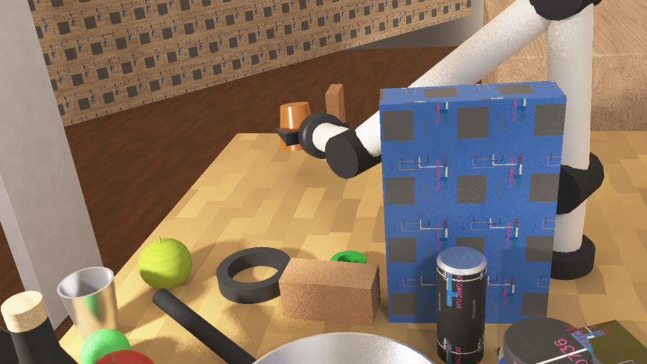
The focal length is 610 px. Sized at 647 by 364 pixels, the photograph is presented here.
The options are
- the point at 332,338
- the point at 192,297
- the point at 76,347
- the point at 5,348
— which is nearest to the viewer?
the point at 5,348

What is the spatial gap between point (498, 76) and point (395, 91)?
0.771 metres

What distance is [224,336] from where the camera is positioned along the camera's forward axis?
0.693m

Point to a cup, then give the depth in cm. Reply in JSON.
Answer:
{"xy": [93, 305], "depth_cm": 74.7}

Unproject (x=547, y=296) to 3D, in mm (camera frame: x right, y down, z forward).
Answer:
(268, 137, 728)

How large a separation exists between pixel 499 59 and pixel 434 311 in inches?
12.68

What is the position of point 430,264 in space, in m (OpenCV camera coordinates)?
(0.128, 0.098, 0.726)

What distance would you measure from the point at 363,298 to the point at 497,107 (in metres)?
0.284

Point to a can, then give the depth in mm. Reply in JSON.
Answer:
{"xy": [461, 305], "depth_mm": 648}

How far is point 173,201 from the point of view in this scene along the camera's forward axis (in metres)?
2.787

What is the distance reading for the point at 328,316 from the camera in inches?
30.65

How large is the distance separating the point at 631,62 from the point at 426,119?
87.7 cm

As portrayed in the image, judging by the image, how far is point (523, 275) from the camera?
0.718m

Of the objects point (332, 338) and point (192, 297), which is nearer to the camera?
point (332, 338)

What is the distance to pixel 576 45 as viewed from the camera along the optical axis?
27.83 inches

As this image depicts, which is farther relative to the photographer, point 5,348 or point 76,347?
point 76,347

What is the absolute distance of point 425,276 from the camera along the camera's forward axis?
2.409ft

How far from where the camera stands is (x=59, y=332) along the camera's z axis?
6.524ft

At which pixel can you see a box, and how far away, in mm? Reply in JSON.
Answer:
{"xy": [471, 191], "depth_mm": 678}

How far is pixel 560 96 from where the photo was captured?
2.036 feet
